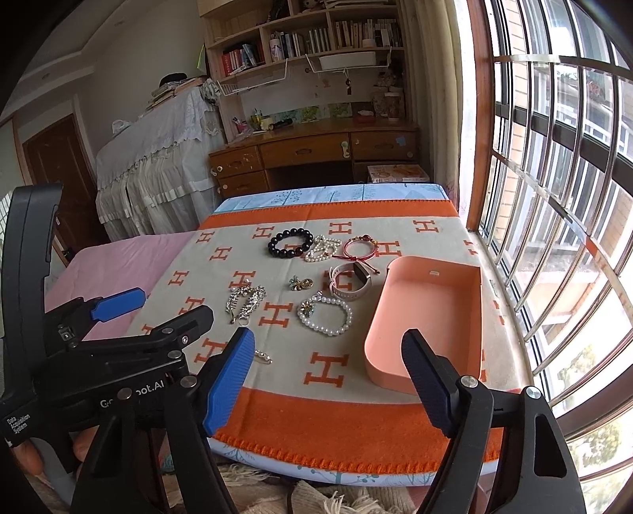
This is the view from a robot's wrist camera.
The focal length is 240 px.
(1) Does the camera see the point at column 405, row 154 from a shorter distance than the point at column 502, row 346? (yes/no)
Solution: no
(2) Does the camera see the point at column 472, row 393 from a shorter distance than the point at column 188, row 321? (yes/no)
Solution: yes
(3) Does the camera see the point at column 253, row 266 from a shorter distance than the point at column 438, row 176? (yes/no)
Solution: yes
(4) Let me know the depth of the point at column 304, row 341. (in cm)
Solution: 31.4 centimetres
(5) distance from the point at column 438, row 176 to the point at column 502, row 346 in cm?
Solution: 71.7 centimetres
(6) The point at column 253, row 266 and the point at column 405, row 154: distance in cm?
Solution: 102.7 centimetres
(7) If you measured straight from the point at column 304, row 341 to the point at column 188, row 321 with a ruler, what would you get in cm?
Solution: 20.1 centimetres
